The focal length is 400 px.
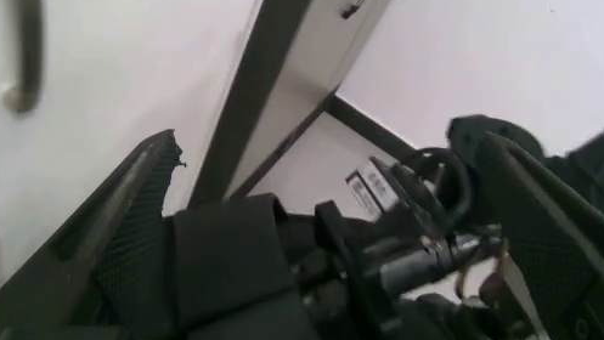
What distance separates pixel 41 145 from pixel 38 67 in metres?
0.051

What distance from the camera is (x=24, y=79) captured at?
215 mm

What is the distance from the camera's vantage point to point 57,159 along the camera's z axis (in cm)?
26.4

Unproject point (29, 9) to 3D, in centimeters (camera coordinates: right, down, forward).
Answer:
(-14.5, -8.5, 20.2)

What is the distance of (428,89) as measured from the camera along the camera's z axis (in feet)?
4.169

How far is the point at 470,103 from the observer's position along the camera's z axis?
1.336 metres

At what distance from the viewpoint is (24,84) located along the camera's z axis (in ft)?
0.711

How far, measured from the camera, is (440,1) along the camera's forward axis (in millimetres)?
1230

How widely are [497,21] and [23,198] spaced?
51.93 inches

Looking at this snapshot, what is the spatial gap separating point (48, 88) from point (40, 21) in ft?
0.133

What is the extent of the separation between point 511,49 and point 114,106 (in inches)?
48.92

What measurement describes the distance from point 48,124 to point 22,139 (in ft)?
0.062

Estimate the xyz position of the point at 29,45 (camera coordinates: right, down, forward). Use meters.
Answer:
(-0.150, -0.068, 0.210)

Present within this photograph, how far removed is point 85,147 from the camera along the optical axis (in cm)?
28.6

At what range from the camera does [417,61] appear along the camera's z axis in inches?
49.31

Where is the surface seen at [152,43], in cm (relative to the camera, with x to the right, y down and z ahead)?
(-12.1, -10.3, 31.3)

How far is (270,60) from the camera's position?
64.5cm

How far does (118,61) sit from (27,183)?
10.5 cm
